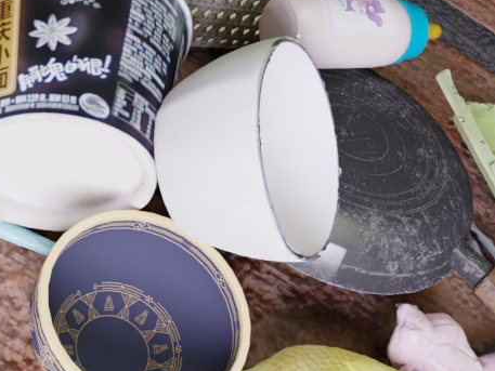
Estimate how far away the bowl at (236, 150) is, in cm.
51.7
